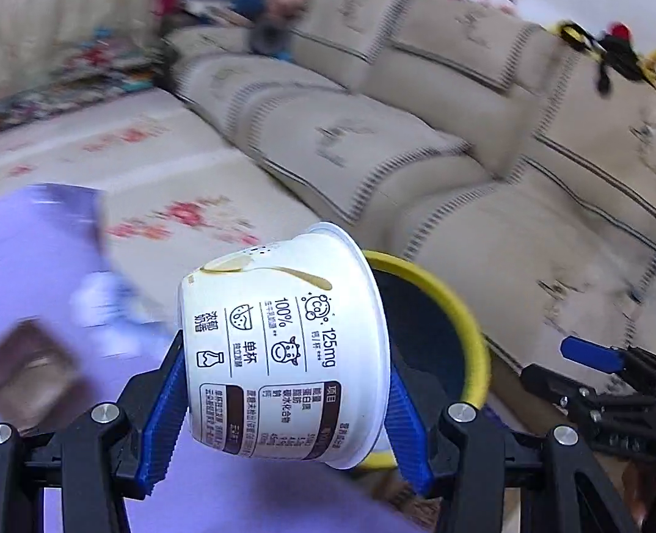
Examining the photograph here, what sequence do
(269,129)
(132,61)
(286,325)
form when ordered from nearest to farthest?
(286,325), (269,129), (132,61)

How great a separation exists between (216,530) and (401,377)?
153mm

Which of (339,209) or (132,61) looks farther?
(132,61)

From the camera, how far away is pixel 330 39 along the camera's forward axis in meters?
1.628

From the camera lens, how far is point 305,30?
173.6cm

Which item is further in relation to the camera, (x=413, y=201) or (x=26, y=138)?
(x=26, y=138)

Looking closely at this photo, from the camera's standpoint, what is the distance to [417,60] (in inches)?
53.33

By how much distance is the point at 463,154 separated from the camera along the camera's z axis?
1200 millimetres

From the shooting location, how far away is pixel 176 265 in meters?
0.986

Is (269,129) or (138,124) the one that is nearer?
(269,129)

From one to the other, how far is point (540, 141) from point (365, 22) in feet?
3.248

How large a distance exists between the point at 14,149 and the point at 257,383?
6.792 ft

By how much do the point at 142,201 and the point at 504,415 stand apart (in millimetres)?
1297

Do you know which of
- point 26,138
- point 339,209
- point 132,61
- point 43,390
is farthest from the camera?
point 132,61

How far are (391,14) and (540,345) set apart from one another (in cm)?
147.8

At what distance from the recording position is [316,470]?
7.84 inches

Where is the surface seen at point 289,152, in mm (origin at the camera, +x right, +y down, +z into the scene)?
(-123, -372, 1191)

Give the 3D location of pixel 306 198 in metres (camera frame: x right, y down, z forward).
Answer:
(-0.067, -0.224, 1.220)

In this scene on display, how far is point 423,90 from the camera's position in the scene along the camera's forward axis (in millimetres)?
1344

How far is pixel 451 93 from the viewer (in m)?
1.269

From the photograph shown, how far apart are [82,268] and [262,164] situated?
3.794 ft

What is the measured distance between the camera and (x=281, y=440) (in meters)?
0.092

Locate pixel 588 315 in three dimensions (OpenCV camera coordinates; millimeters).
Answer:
(587, 114, 688)
